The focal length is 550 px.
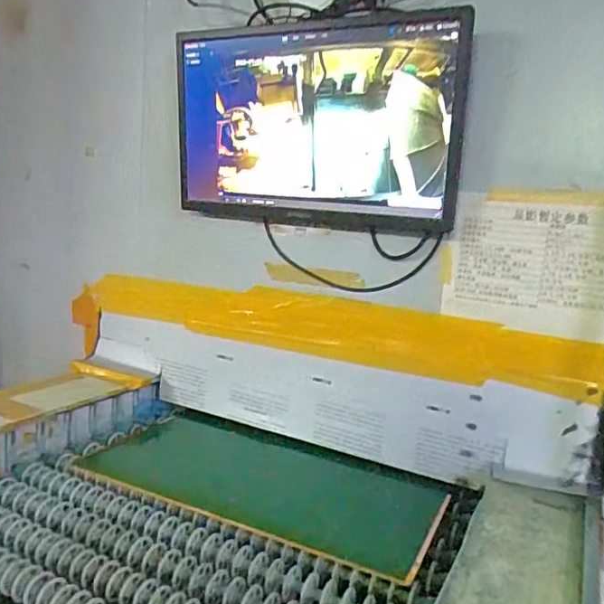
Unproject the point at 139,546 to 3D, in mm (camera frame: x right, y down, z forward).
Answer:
(-204, 308, 696)

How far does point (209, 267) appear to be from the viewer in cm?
119.4

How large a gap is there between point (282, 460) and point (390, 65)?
699 millimetres

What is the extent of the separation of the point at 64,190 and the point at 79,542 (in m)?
0.887

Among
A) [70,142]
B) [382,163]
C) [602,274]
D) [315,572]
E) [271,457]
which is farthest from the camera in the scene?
[70,142]

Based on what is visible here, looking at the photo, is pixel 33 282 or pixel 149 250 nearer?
pixel 149 250

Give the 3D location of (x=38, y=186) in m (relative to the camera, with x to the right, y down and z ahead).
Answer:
(-0.631, -0.276, 1.334)

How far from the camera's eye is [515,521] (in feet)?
2.322

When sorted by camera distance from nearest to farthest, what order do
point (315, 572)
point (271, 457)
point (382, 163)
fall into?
point (315, 572) → point (382, 163) → point (271, 457)

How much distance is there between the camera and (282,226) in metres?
1.006

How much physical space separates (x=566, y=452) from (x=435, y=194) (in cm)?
43.4

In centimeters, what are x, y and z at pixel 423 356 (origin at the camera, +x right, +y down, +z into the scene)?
(20.2, 9.1, 91.7)

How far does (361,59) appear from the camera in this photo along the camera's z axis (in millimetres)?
852

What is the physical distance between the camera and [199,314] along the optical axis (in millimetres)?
1115

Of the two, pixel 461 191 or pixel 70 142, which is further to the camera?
pixel 70 142

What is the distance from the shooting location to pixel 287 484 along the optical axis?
1.001 m

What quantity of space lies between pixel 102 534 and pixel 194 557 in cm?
13.7

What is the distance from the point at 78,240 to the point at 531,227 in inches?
40.66

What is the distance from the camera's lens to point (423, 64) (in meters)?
0.823

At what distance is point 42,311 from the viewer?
139.1 cm

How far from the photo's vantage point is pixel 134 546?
697 millimetres

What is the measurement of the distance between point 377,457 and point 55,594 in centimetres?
54.1

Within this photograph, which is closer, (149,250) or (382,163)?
(382,163)
